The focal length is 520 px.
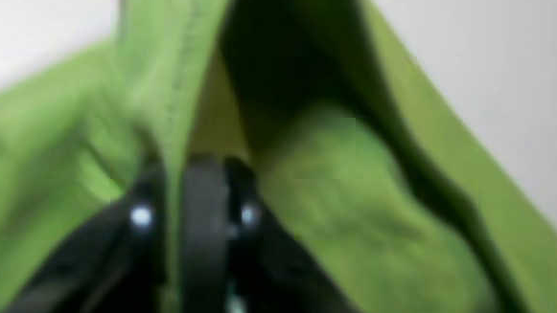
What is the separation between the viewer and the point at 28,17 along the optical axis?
0.553 feet

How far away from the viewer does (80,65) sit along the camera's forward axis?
16.4 cm

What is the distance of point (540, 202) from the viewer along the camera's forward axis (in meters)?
0.23

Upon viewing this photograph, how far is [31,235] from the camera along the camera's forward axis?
0.448ft

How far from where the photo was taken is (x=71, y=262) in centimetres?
8.2

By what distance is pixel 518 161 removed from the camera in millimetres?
238

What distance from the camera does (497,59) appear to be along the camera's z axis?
0.26 meters
